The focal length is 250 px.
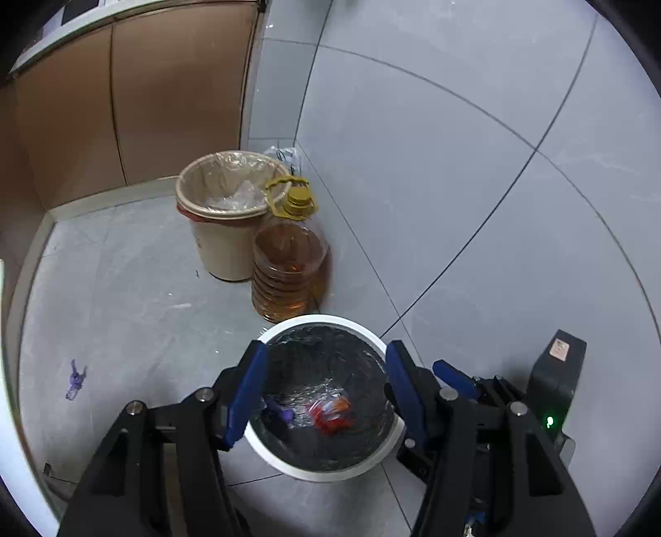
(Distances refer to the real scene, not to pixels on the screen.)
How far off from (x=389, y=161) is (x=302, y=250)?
0.256 m

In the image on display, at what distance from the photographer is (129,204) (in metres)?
0.748

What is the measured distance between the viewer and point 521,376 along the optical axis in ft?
0.615

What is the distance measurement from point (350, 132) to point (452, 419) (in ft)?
1.519

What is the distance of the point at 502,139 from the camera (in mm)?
170

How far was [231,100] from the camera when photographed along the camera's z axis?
623mm

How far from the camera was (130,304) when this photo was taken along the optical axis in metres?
0.550

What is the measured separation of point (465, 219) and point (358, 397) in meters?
0.365

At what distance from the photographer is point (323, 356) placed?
0.443 meters

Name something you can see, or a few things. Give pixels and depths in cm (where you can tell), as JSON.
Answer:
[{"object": "red packet", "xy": [331, 415], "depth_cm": 46.1}, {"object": "beige bin", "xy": [227, 215], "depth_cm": 45.6}, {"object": "small purple scrap", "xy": [74, 378]}, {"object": "large oil bottle", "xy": [289, 269], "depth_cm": 48.6}, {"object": "purple wrapper", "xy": [280, 412], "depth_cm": 45.2}, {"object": "white-rimmed trash bin", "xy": [289, 461], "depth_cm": 26.3}]

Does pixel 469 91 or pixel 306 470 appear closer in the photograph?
pixel 469 91

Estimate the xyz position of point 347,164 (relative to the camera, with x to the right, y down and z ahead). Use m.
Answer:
(0.039, -0.214, 0.441)

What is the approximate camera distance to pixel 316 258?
0.517m

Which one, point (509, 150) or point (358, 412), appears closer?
point (509, 150)

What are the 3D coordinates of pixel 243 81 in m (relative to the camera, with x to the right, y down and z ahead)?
(-0.259, -0.611, 0.581)

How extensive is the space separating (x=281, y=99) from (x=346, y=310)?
56.9cm

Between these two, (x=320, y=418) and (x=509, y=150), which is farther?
(x=320, y=418)

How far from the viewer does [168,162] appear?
0.705 m
